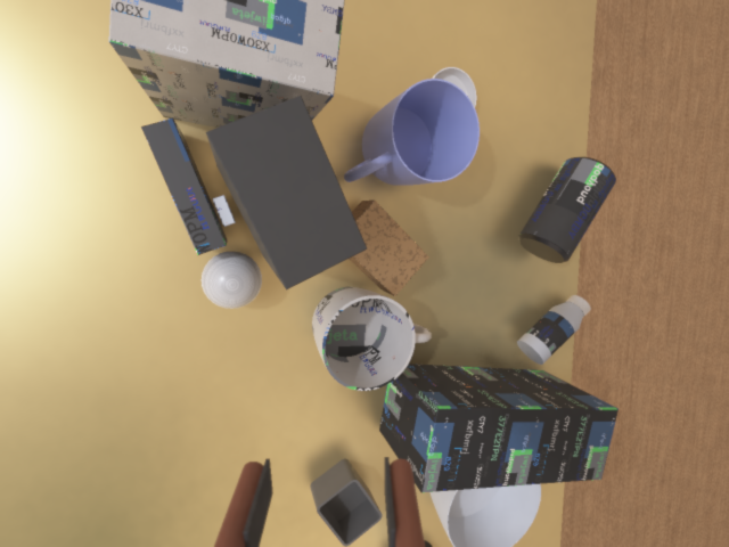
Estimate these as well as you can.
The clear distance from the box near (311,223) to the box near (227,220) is 7 mm.
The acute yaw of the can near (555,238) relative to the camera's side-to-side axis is 56 degrees.
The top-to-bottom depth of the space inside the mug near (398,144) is 90 mm.
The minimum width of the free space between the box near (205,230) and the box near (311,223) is 18 mm.
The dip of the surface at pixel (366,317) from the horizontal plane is 0 degrees.
